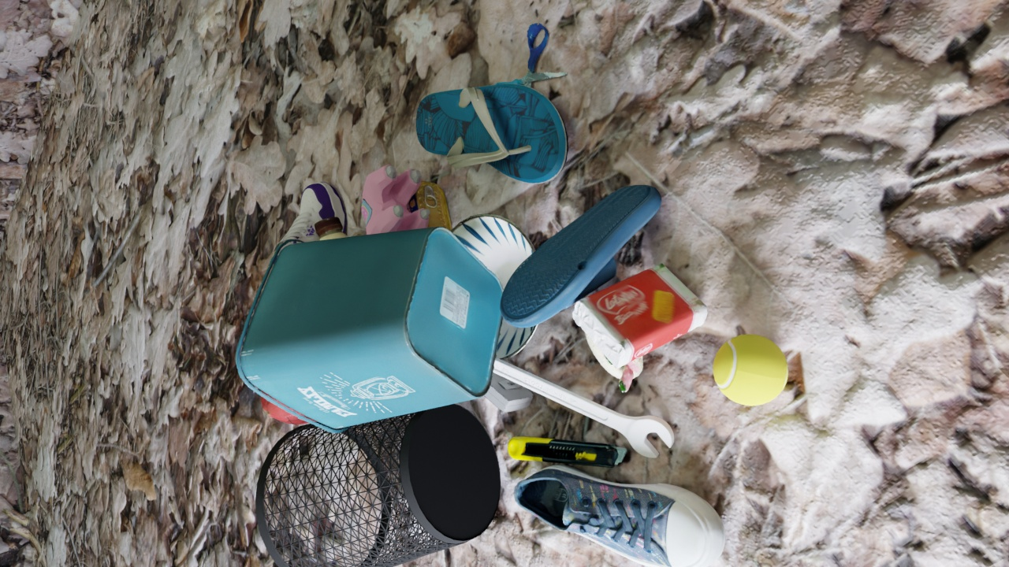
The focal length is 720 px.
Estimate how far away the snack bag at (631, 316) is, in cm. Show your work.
Edges: (592, 344), (691, 291)
True span across the line of sight ≈ 11.2 cm
Span in the image = sqrt((691 - 592)^2 + (344 - 291)^2) = 112 px
Depth = focal length * true span / span in the image = 720 * 11.2 / 112 = 72.0 cm
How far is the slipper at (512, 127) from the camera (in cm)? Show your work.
Edges: (418, 105), (567, 152)
True span across the line of sight ≈ 20.3 cm
Span in the image = sqrt((567 - 418)^2 + (152 - 105)^2) = 156 px
Depth = focal length * true span / span in the image = 720 * 20.3 / 156 = 93.7 cm
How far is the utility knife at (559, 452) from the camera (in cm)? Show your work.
Edges: (507, 447), (625, 456)
True span across the line of sight ≈ 13.5 cm
Span in the image = sqrt((625 - 507)^2 + (456 - 447)^2) = 118 px
Depth = focal length * true span / span in the image = 720 * 13.5 / 118 = 82.4 cm
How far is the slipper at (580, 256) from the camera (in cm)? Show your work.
Edges: (501, 314), (661, 198)
True span across the line of sight ≈ 20.7 cm
Span in the image = sqrt((661 - 501)^2 + (314 - 198)^2) = 198 px
Depth = focal length * true span / span in the image = 720 * 20.7 / 198 = 75.3 cm
